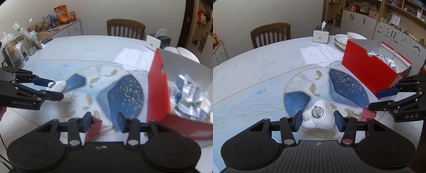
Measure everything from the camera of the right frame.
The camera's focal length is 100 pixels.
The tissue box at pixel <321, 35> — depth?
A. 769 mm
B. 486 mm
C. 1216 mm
B
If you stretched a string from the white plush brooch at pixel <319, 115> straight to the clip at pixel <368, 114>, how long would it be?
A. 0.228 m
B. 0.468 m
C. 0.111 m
C
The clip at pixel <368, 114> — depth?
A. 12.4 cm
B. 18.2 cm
B
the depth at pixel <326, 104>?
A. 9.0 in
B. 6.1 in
B
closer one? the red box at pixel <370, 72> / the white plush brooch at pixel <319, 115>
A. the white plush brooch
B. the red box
A
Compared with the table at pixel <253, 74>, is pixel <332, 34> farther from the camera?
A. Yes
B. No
A
